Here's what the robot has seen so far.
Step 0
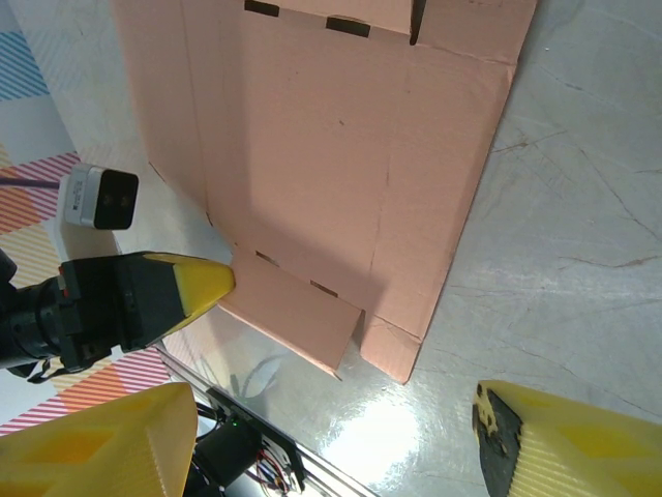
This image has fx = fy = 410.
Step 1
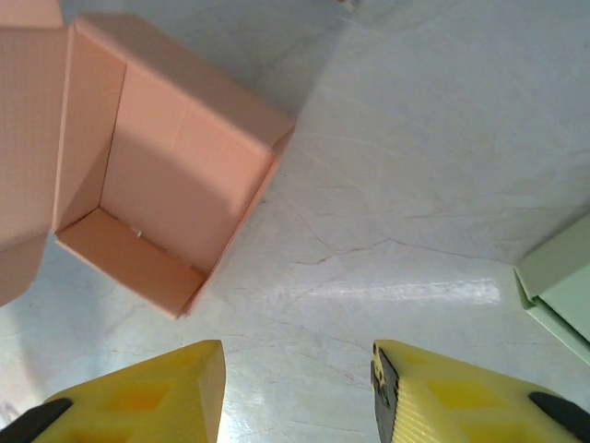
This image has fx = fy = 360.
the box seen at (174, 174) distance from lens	9.3 inches
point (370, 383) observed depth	10.0 inches
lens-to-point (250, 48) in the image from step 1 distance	8.2 inches
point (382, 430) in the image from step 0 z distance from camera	11.6 inches
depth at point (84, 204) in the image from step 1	9.8 inches
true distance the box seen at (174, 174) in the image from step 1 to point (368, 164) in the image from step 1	4.9 inches
